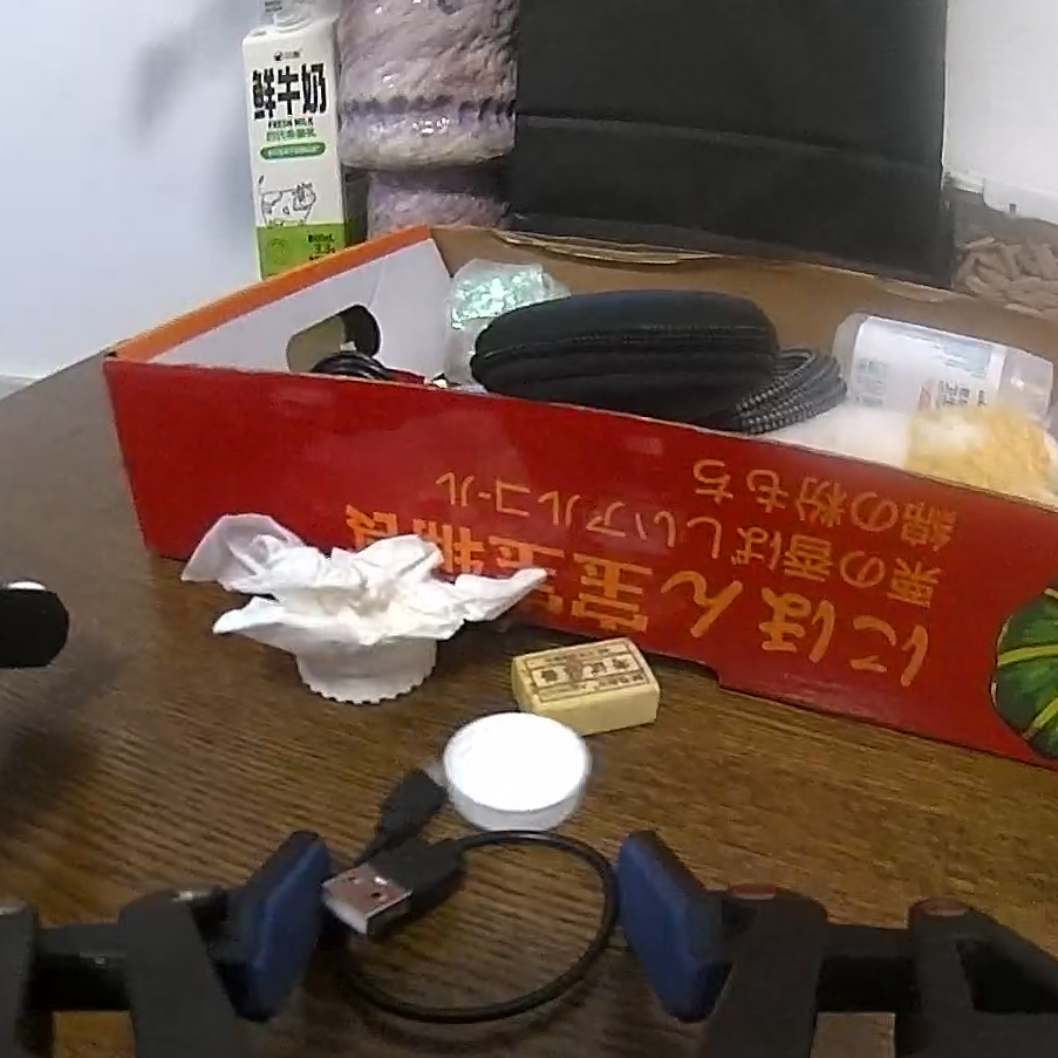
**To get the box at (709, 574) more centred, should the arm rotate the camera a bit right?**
yes

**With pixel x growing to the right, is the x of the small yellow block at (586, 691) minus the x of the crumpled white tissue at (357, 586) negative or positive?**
positive

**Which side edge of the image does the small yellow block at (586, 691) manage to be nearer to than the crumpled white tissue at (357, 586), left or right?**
right

